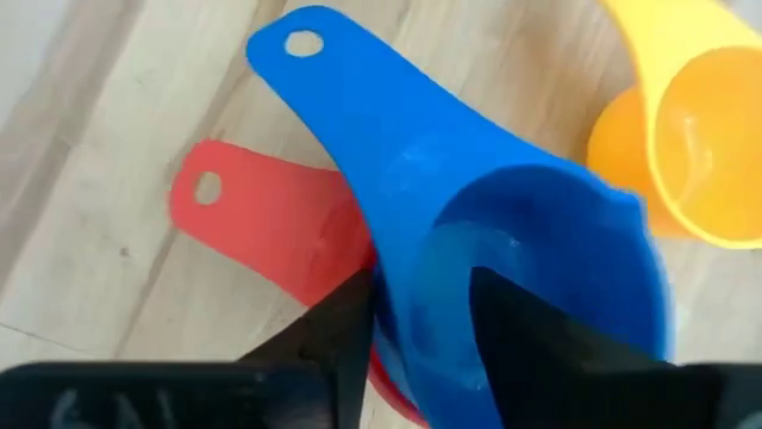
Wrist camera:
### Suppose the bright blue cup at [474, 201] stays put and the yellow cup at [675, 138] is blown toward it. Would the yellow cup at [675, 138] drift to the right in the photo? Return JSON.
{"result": "no"}

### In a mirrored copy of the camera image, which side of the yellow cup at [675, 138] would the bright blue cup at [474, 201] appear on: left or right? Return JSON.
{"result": "right"}

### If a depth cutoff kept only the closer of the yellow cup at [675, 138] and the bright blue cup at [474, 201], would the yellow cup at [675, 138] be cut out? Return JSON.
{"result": "yes"}

